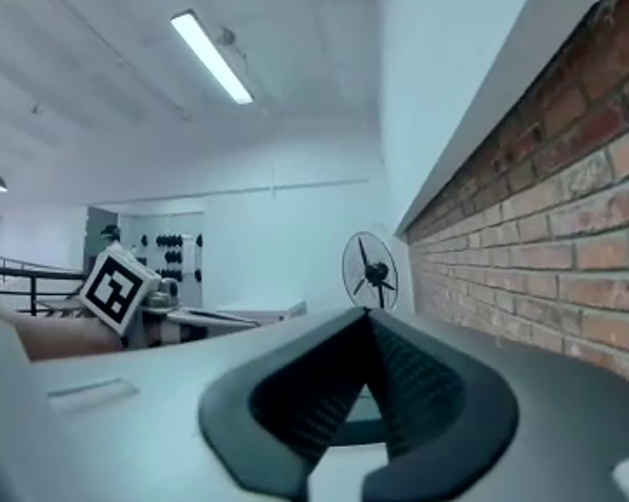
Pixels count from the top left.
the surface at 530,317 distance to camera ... 0.47 m.
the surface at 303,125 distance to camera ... 3.21 m.
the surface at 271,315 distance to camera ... 2.76 m.
